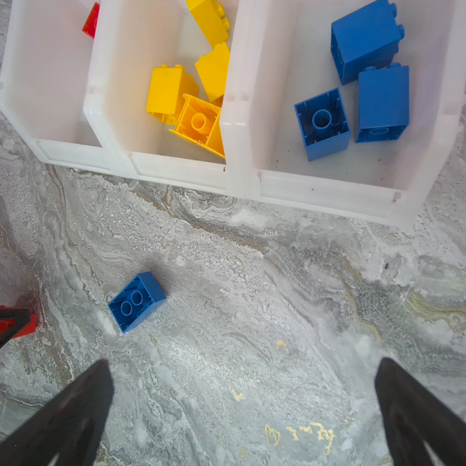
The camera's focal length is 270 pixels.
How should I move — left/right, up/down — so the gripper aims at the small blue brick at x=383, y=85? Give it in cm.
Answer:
10.0cm right, 8.3cm up
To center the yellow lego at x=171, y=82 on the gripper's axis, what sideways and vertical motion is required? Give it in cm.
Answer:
5.9cm left, 8.4cm up
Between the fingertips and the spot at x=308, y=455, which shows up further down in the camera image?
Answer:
The spot at x=308, y=455
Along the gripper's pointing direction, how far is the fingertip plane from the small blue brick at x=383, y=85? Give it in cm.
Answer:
About 14.1cm
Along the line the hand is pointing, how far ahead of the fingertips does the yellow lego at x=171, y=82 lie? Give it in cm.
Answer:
About 20.4cm
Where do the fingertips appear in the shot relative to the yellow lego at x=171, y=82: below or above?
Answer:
Below
